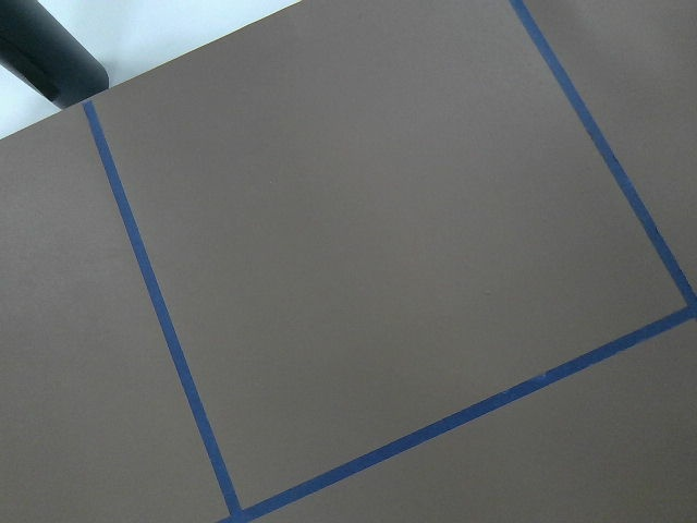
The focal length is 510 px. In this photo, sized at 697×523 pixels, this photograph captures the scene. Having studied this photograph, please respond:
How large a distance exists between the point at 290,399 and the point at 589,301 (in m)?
0.26

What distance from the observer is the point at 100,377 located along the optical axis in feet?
1.40

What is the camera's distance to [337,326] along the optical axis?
1.380ft

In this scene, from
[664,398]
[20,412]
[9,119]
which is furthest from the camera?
[9,119]

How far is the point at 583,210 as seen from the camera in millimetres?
422

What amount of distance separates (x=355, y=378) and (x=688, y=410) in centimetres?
25.7

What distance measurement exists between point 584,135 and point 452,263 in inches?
6.27

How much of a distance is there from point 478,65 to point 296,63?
165mm

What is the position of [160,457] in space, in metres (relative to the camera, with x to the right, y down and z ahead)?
(-0.154, 0.157, 0.413)

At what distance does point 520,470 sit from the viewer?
389 millimetres

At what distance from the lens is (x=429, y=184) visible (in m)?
0.44

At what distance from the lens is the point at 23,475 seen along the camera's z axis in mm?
418

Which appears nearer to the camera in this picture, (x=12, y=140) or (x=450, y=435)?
(x=450, y=435)

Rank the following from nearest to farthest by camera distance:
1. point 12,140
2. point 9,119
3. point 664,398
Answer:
point 664,398 → point 12,140 → point 9,119

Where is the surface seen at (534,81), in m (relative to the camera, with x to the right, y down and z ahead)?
(0.163, -0.162, 0.446)

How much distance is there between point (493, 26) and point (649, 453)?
0.38 metres

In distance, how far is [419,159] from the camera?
1.445ft

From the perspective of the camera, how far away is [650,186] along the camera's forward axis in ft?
1.38

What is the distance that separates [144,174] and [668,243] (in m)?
0.45

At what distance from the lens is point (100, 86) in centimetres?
57.0

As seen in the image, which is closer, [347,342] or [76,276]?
[347,342]

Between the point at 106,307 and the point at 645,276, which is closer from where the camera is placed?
the point at 645,276

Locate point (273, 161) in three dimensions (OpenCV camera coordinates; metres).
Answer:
(-0.067, -0.091, 0.451)
